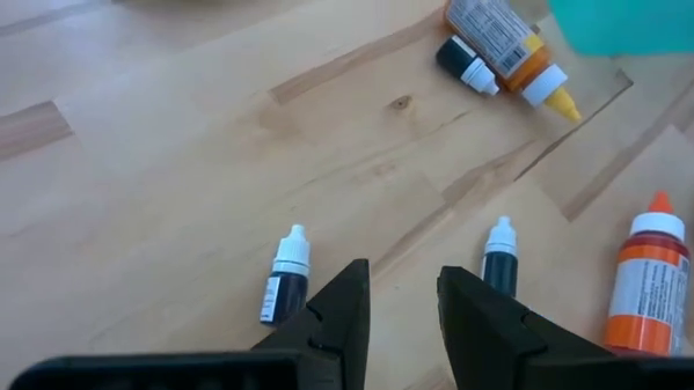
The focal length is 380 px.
With the gripper as reference, the orange-yellow bottle at [484, 22] sits to the right.
To grasp the orange bottle at [644, 329], the jaws have to slide right.
Measured from the camera, the orange-yellow bottle at [484, 22] is 247 millimetres away.
Looking through the camera, the orange bottle at [644, 329] is about 198 millimetres away.
In the tool frame, the up-or-down offset from the tool line to the orange-yellow bottle at [484, 22] is 89 millimetres up.
